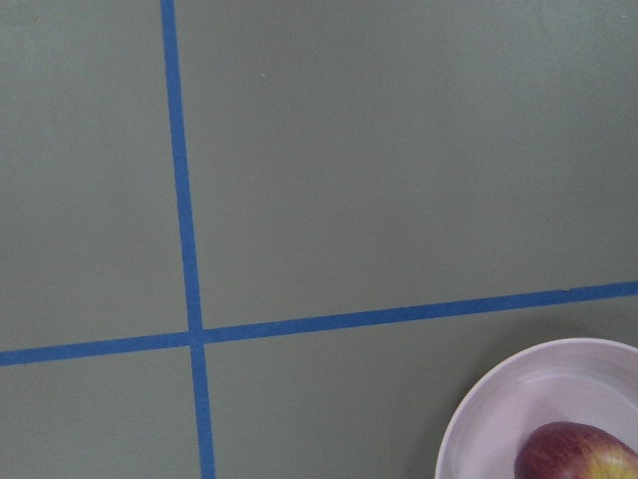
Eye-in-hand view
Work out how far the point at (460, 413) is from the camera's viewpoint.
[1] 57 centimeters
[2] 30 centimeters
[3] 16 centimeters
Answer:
2
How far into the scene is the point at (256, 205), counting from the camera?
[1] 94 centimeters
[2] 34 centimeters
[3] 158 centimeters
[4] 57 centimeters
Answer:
2
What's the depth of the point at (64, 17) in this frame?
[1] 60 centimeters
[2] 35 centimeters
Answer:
2
